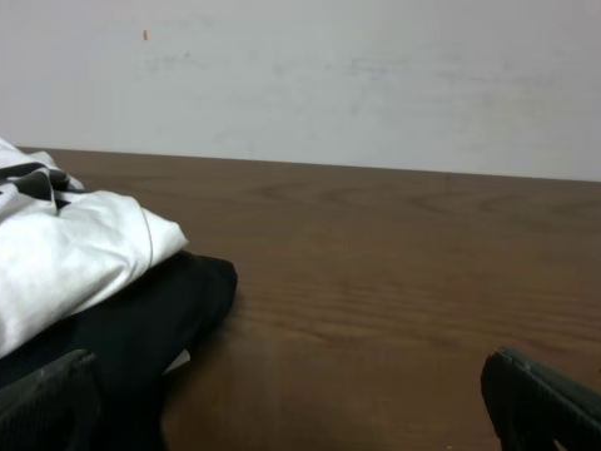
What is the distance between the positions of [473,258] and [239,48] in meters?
0.385

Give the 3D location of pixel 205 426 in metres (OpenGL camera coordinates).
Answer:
(-0.060, -0.127, -0.254)

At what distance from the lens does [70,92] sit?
0.564m

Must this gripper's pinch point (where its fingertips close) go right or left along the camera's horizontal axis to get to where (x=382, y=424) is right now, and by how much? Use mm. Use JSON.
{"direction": "right", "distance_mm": 56}

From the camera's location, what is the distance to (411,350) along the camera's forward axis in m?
0.321

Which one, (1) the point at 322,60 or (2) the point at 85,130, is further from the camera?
(2) the point at 85,130

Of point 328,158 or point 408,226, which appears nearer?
point 408,226

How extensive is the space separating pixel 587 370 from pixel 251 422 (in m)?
0.261

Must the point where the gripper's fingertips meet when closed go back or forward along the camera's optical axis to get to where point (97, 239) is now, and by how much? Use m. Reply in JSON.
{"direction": "forward", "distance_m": 0.110}

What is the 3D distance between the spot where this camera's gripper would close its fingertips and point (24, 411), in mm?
52

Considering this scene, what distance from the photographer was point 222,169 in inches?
22.94

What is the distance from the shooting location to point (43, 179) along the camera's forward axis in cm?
21.6

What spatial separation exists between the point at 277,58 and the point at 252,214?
0.214 meters

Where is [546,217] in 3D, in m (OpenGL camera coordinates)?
(0.317, 0.010, -0.525)

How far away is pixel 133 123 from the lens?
0.585m

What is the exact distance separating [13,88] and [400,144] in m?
0.557

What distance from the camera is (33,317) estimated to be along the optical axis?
0.181 m

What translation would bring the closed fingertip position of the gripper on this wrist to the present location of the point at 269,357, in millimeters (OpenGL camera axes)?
(-21, -65, -209)

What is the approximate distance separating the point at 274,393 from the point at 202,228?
0.733 ft

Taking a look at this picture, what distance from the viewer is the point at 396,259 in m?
0.424

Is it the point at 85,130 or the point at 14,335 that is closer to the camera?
the point at 14,335

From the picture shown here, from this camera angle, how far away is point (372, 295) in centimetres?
37.3

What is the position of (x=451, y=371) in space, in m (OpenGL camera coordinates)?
(0.113, -0.110, -0.305)

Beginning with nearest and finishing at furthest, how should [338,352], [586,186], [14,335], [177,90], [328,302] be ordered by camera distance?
1. [14,335]
2. [338,352]
3. [328,302]
4. [177,90]
5. [586,186]

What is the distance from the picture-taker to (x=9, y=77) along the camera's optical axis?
0.555 metres

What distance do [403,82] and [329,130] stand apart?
0.389ft

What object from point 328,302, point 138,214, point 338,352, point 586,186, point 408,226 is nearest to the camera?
point 138,214
